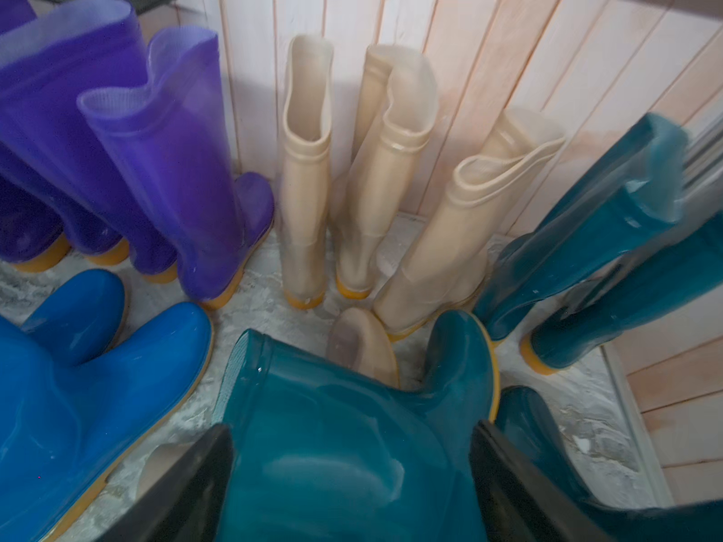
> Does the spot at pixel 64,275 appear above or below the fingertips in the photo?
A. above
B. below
A
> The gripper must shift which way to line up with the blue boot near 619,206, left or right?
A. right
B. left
A
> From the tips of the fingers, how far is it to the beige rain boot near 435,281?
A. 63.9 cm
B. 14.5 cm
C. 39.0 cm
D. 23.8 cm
D
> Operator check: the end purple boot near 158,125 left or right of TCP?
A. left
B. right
A
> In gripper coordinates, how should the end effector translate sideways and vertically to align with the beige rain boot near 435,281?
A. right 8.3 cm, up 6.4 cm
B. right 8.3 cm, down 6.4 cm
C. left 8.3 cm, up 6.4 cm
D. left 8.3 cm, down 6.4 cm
B
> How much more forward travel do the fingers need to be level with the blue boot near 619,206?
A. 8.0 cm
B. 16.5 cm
B
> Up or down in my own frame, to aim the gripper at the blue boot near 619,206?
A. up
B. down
A
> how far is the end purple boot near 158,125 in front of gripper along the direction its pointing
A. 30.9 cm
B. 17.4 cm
B
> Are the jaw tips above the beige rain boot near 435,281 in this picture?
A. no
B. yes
A
